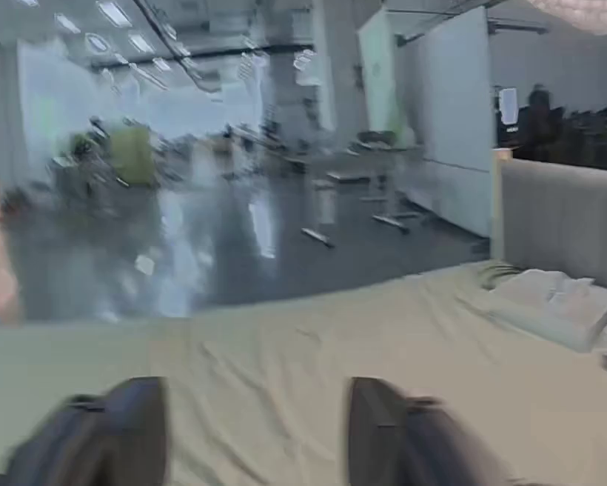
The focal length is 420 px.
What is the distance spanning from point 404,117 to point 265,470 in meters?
3.908

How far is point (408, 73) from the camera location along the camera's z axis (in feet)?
13.525

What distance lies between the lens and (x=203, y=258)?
3414 mm

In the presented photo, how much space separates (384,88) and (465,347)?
12.541 feet

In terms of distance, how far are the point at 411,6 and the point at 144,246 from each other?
5.643 meters

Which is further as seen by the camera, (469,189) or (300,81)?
(300,81)

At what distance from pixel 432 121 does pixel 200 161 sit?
4268 millimetres

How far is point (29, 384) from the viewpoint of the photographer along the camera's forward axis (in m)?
0.805

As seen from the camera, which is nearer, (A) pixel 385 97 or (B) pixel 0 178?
(A) pixel 385 97

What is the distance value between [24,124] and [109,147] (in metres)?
1.549

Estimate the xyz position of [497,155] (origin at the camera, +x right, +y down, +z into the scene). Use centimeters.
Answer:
(66.2, -28.2, 131.4)

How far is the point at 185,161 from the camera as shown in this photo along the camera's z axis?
677.6 cm

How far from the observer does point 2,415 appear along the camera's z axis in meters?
0.684

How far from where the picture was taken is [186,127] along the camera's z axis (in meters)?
7.103

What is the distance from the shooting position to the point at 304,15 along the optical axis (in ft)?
22.396

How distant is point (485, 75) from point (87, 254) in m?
3.763

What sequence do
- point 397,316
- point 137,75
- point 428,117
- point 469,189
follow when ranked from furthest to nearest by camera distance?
1. point 137,75
2. point 428,117
3. point 469,189
4. point 397,316

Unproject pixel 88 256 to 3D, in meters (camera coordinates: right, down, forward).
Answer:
(-2.016, 0.162, 3.628)

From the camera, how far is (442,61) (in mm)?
3313

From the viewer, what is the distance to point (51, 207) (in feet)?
20.185

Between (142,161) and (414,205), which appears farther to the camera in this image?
(142,161)

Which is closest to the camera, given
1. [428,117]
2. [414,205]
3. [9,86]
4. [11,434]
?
[11,434]

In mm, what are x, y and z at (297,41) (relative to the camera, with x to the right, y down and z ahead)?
(-54, -3598, 6982)
